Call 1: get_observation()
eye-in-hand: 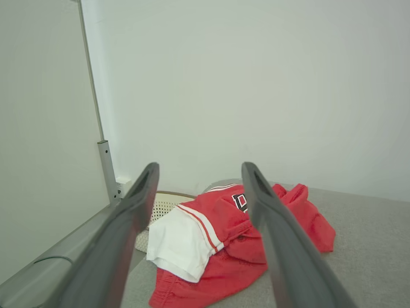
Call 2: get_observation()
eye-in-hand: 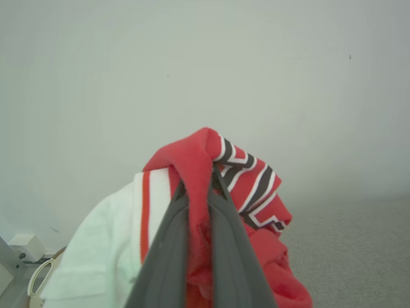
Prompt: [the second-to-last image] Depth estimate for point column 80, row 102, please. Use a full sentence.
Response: The z-distance from the camera to point column 80, row 102 is 0.705 meters.

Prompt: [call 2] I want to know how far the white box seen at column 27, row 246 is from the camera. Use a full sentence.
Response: The camera's distance to the white box seen at column 27, row 246 comes out to 0.594 meters.

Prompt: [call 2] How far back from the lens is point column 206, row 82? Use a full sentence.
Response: From the look of it, point column 206, row 82 is 0.389 meters from the camera.

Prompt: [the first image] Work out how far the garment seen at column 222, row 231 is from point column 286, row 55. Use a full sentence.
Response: The straight-line distance between the garment seen at column 222, row 231 and point column 286, row 55 is 0.505 meters.

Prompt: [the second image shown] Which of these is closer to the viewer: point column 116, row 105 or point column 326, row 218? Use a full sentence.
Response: In the comparison between point column 116, row 105 and point column 326, row 218, the closer to the camera is point column 326, row 218.

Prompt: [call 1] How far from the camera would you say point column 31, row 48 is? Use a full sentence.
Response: The camera's distance to point column 31, row 48 comes out to 0.541 meters.

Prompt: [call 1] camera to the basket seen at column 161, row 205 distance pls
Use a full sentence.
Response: The basket seen at column 161, row 205 sits 0.822 meters from the camera.

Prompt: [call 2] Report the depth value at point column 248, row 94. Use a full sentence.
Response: The camera is separated from point column 248, row 94 by 0.393 meters.

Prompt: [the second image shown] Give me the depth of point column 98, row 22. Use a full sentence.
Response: In camera coordinates, point column 98, row 22 has a depth of 0.354 meters.

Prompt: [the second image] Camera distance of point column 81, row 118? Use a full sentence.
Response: The z-distance from the camera to point column 81, row 118 is 0.433 meters.

